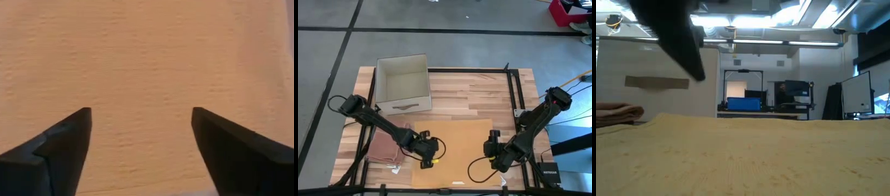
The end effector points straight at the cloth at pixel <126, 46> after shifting 0.01 meters left and 0.02 meters up.
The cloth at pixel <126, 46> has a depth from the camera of 0.21 meters.
